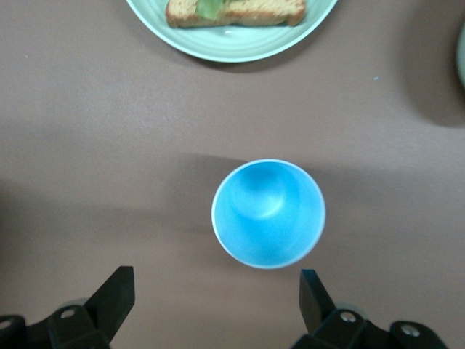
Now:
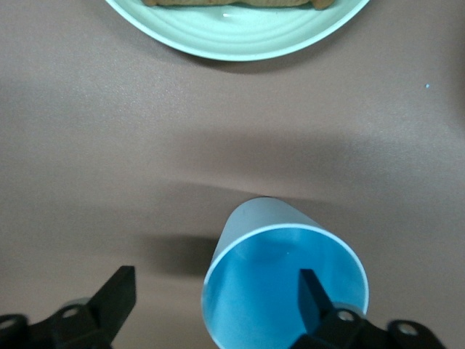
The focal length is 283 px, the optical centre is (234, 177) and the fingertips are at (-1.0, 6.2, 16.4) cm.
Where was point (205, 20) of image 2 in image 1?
[212, 36]
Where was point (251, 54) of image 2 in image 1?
[244, 57]
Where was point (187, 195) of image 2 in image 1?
[198, 166]
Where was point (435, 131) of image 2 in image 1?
[384, 112]
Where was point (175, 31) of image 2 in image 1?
[191, 44]
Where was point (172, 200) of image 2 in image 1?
[187, 172]
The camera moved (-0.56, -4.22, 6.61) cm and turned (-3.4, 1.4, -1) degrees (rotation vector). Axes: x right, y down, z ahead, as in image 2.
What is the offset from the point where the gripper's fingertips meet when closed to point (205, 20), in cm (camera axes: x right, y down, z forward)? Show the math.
In image 1: (212, 36)
Lens distortion: small
Without the rotation = (212, 36) rotated by (3.4, -1.4, 1) degrees = (207, 14)
Shift in y = 14 − 20 = -6 px, too small to triangulate
Depth by eye ≈ 17.5 cm
Right of the camera = (x − centre x) × depth ÷ focal length = (205 − 234) × 17.5 ÷ 283 = -1.8 cm
Down from the camera = (y − centre y) × depth ÷ focal length = (20 − 177) × 17.5 ÷ 283 = -9.7 cm
Offset = (right, down, depth) − fingertips = (-1.8, -9.7, 17.5) − (-1.0, 6.2, 16.4) = (-0.8, -15.9, 1.1) cm
Would closing now pinch that exact spot? no
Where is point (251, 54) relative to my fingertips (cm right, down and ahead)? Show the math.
In image 1: (244, 57)
Lens distortion: small
Without the rotation = (244, 57) rotated by (3.4, -1.4, 1) degrees = (240, 37)
Shift in y = 37 − 54 = -17 px
Pixels from centre = 37 − 177 = -140 px
Depth = (focal length × move down − pixels from centre × move ahead) ÷ shift = (283 × (-4.22) − (-140) × 6.61) ÷ (-17) = (-1194.26 − (-925.4)) ÷ (-17) = -268.86 ÷ (-17) = 15.8 cm
Right of the camera = (x − centre x) × depth ÷ focal length = (251 − 234) × 15.8 ÷ 283 = 0.9 cm
Down from the camera = (y − centre y) × depth ÷ focal length = (54 − 177) × 15.8 ÷ 283 = -6.9 cm
Offset = (right, down, depth) − fingertips = (0.9, -6.9, 15.8) − (-1.0, 6.2, 16.4) = (1.9, -13.1, -0.6) cm
Would closing now pinch that exact spot? no
